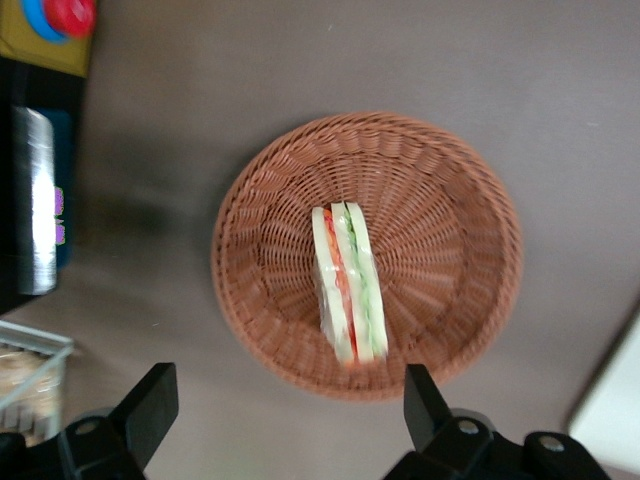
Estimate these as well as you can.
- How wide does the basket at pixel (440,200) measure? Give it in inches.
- 11.5 inches.
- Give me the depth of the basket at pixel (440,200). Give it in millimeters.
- 388 millimeters.
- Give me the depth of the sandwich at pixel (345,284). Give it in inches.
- 13.4 inches.
